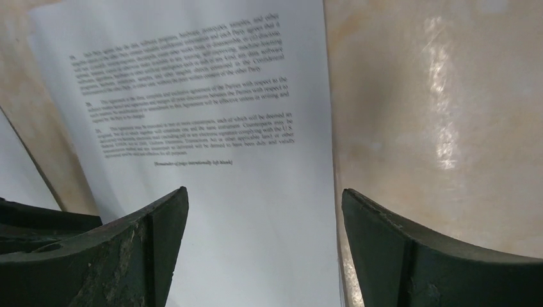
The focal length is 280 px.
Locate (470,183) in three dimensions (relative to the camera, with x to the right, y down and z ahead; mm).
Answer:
(113, 16, 156)

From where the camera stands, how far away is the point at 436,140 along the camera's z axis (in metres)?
0.15

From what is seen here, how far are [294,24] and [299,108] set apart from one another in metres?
0.05

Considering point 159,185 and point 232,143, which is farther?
point 159,185

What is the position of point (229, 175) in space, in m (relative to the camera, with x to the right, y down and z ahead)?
(-0.031, 0.015, 0.202)

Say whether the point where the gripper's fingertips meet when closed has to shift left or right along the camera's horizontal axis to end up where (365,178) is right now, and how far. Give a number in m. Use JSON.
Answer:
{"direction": "right", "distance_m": 0.062}

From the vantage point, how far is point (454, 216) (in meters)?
0.17

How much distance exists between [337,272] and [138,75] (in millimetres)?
203

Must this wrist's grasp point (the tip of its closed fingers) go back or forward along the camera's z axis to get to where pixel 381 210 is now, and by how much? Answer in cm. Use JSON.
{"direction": "back", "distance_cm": 4.0}

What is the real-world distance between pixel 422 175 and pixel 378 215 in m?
0.08

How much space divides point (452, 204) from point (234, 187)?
0.14 m

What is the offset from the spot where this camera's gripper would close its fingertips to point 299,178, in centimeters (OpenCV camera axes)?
(2.2, -0.5, 3.7)

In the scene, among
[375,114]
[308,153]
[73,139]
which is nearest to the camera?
[375,114]

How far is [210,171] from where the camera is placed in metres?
0.20

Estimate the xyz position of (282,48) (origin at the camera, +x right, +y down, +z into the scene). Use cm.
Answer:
(0.6, -6.1, 15.8)

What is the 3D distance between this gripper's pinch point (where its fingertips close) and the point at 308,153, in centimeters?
4.5

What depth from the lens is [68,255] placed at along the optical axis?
6.4cm

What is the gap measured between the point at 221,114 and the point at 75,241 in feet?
0.39

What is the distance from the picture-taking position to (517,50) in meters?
0.13

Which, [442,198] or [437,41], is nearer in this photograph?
[437,41]

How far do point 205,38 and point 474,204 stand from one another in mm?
189

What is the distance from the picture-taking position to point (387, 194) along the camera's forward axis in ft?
0.57

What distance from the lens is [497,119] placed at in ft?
0.46

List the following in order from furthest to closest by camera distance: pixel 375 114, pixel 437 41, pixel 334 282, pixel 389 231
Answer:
pixel 334 282
pixel 375 114
pixel 437 41
pixel 389 231

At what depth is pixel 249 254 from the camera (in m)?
0.23

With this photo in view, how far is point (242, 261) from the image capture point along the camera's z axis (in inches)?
9.13

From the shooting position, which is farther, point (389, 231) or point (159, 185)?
point (159, 185)
